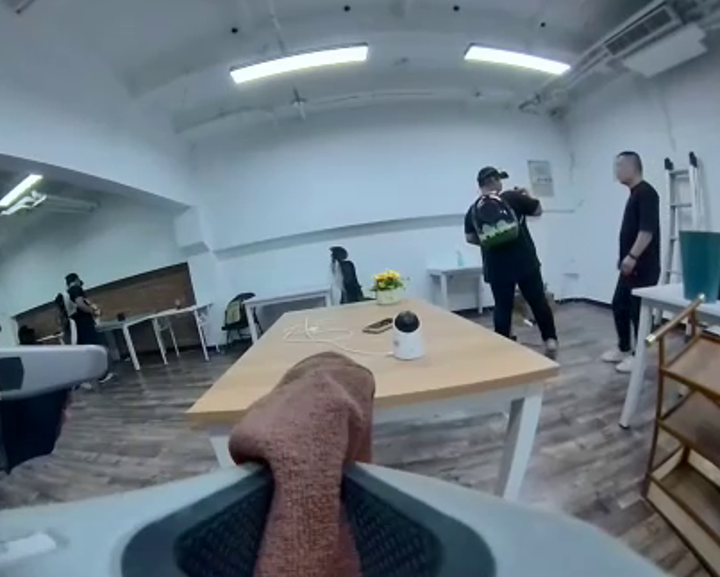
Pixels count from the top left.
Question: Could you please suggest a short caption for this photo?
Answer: People in a workshop-style room

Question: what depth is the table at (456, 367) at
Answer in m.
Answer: Approximately 0.57m

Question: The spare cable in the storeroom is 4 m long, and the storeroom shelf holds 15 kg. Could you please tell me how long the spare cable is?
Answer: The spare cable is 4 m long.

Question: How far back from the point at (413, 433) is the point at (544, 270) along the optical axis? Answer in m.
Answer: Approximately 2.48m

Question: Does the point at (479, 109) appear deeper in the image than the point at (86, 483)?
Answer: Yes

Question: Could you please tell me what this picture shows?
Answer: It shows a white-walled room with a wooden-topped table in the middle, a brown cloth in the foreground, and a few people standing around in dark clothes.

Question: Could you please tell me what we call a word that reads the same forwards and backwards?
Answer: A palindrome

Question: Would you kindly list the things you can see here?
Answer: I can see several tables, people in dark clothes, a brown cloth, a small white and black device, a phone, yellow flowers, a ladder and a wooden shelf cart.

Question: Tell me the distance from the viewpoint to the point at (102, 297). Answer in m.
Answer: Approximately 3.31m

